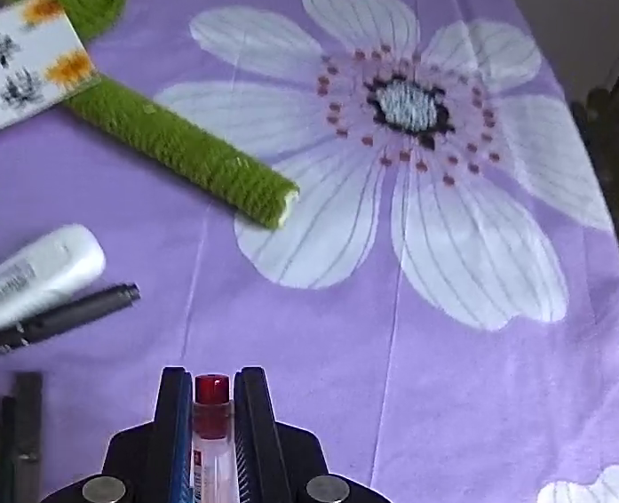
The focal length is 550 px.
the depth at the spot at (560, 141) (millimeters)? 285 millimeters.
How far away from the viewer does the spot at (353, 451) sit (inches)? 7.3 inches.
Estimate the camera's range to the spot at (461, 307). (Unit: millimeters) 222 millimeters.
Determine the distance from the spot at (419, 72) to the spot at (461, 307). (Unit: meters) 0.146 meters.
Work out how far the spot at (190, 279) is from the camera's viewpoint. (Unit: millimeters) 215 millimeters.
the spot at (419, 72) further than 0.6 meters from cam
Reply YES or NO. NO.
